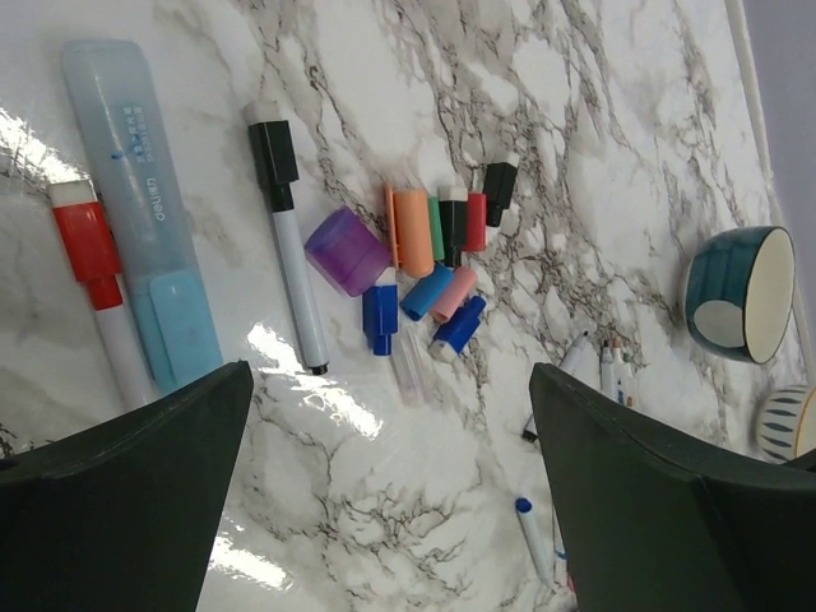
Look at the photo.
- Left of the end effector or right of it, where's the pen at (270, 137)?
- I'm going with left.
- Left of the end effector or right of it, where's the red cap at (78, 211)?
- I'm going with left.
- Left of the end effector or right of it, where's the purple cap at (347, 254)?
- I'm going with left.
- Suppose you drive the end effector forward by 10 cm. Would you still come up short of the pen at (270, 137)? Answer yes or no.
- No
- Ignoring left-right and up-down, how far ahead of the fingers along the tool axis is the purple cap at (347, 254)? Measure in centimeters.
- 7.1 cm from the fingertips.
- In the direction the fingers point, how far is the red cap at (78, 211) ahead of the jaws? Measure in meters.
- Still 0.041 m.
